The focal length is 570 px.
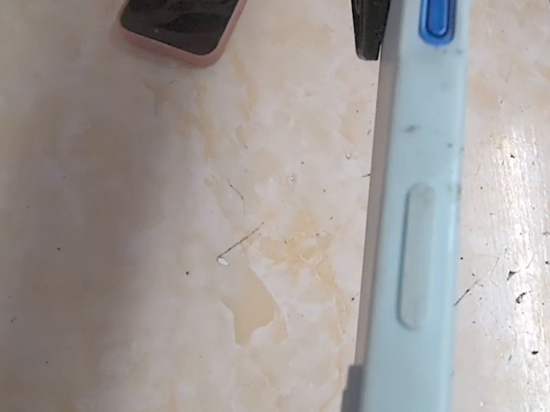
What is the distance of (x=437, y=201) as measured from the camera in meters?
0.066

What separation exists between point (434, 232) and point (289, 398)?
282mm

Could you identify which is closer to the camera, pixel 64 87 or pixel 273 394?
pixel 273 394

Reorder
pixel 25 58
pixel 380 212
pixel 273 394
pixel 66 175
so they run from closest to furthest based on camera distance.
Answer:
1. pixel 380 212
2. pixel 273 394
3. pixel 66 175
4. pixel 25 58

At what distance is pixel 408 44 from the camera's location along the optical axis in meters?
0.072

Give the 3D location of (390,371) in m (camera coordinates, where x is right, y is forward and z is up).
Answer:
(0.013, 0.062, -0.017)

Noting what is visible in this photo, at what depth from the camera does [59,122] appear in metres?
0.394

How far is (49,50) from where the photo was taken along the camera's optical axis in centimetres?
41.1

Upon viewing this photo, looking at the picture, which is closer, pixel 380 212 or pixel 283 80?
pixel 380 212

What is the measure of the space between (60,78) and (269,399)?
240mm

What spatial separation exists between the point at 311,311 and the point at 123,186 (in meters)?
0.139

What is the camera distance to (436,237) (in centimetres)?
6.5

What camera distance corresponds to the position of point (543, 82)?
0.373m

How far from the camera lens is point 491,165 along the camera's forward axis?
0.359 metres

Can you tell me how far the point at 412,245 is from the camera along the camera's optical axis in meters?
0.065

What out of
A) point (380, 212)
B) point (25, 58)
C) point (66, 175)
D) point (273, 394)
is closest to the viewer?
point (380, 212)

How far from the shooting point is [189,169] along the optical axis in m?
0.376

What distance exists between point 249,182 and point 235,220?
25 millimetres

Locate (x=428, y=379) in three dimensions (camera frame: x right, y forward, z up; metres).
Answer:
(0.017, 0.061, -0.018)

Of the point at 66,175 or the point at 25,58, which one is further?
the point at 25,58

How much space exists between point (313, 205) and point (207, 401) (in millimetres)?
123

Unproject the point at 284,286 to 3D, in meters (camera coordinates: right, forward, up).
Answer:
(0.009, 0.348, -0.044)

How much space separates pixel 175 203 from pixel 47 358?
106 millimetres
